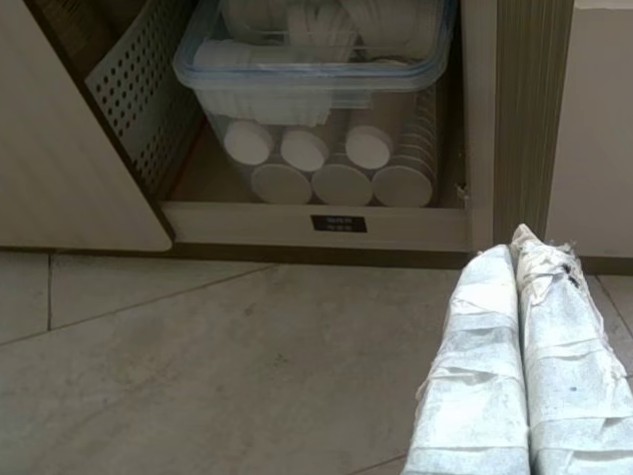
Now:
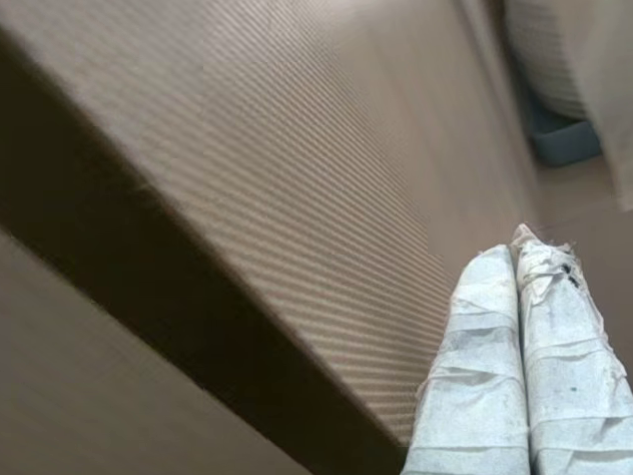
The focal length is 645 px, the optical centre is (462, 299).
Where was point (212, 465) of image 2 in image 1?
[23, 189]
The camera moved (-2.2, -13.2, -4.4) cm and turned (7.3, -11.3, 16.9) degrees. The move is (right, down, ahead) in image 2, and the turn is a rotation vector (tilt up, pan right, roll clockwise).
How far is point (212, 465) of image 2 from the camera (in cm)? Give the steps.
Same point in image 1: (23, 189)
Lens distortion: too large to triangulate
Estimated depth ≈ 93.7 cm
